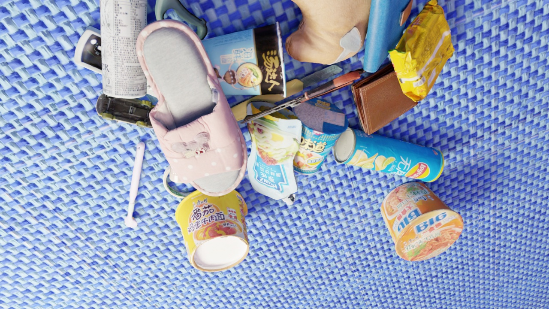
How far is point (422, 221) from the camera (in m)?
0.797
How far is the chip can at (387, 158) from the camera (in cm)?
75.5
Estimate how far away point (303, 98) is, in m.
0.595
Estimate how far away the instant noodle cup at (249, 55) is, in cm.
57.4
